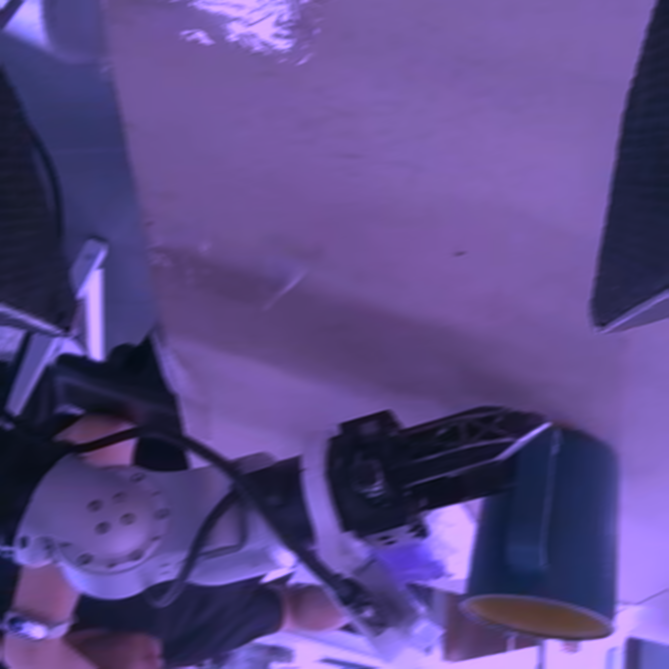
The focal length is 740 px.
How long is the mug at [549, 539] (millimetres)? approximately 114 mm
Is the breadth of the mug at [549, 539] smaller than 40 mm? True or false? false
